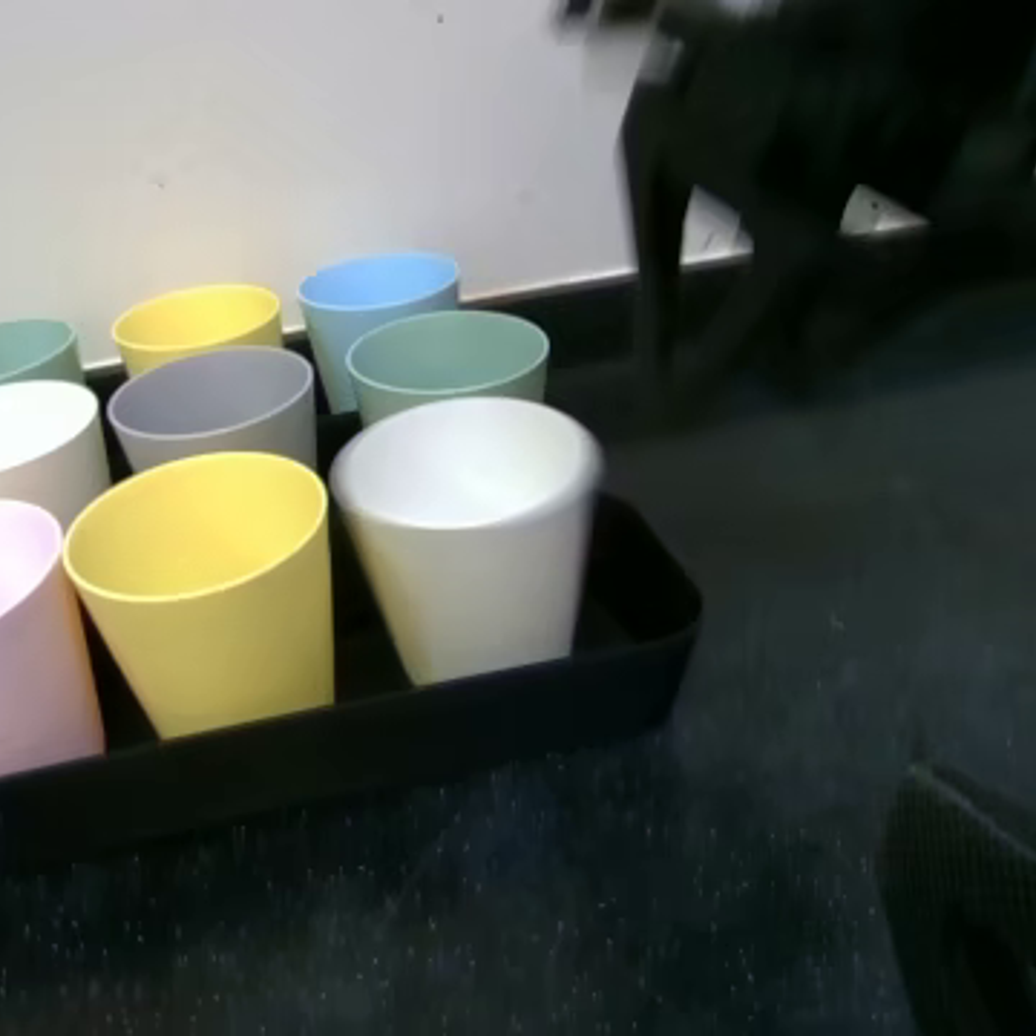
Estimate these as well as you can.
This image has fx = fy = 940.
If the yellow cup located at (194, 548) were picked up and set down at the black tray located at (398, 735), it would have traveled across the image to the right.
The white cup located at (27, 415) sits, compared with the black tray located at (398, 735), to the left in the photo.
